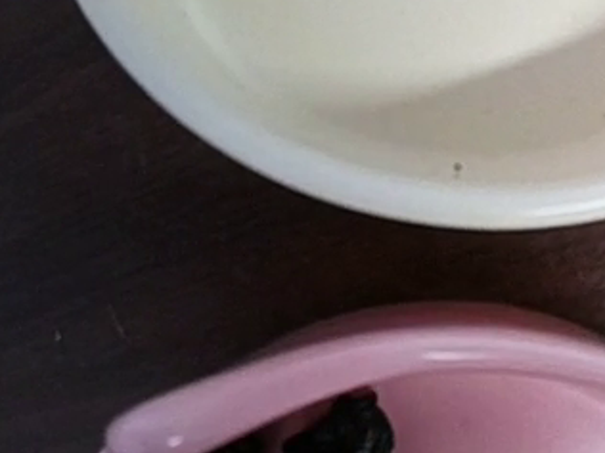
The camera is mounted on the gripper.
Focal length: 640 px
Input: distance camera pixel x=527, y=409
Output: ~9.6 cm.
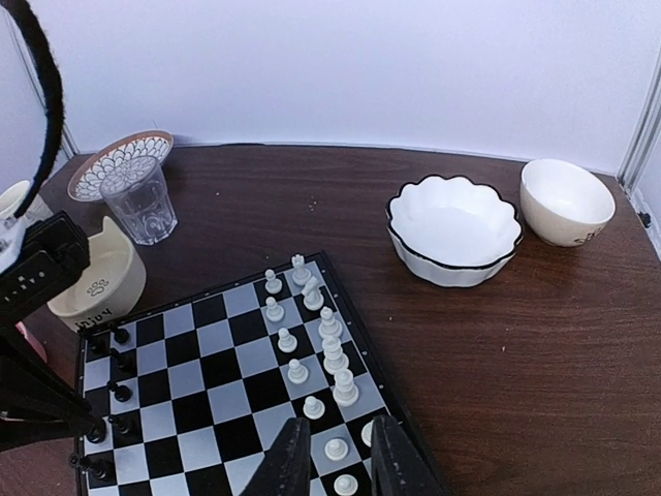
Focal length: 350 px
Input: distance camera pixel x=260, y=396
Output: ~25.0 cm.
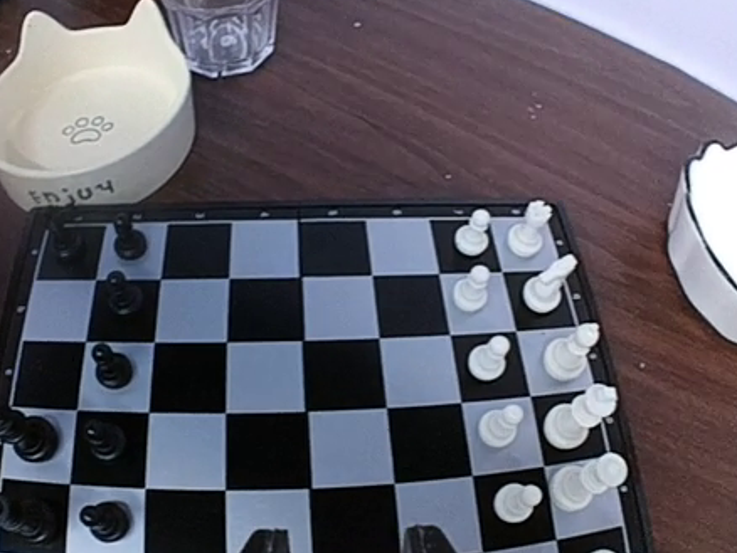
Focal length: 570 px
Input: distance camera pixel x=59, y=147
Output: ~29.0 cm.
